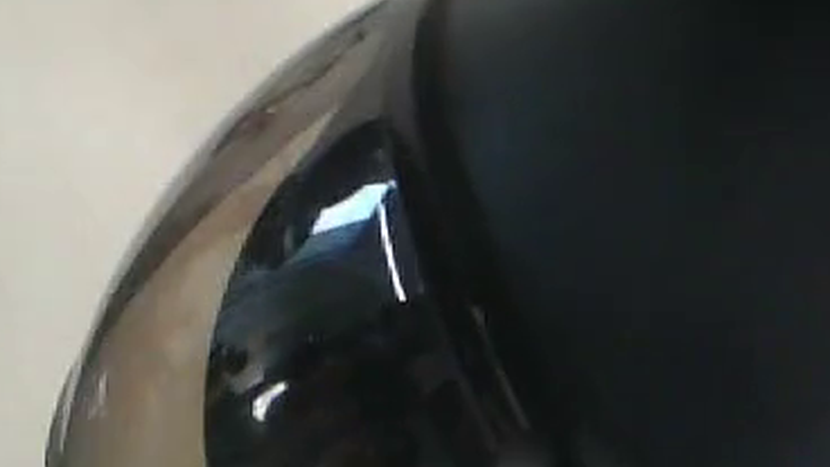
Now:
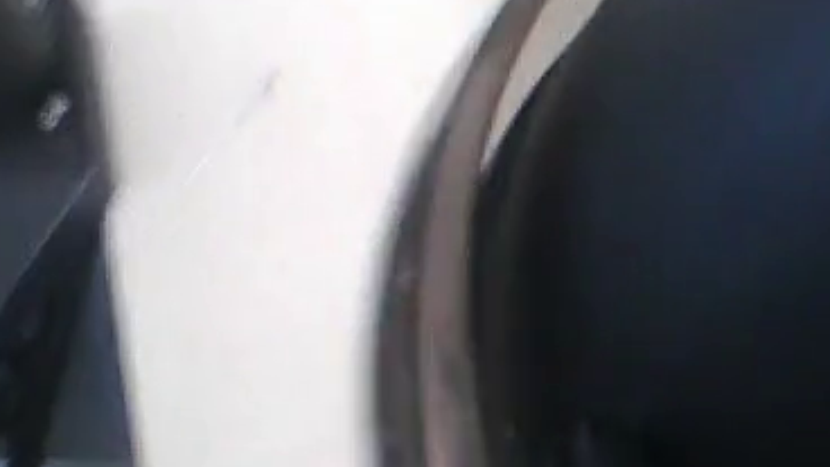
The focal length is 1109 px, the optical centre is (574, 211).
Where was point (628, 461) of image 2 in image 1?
on the gripper
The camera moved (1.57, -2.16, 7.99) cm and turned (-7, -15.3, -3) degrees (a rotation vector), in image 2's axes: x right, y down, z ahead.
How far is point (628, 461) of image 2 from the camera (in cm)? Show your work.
Match in image 1: it moves with the camera, so can't triangulate
Depth by eye ≈ 10.7 cm
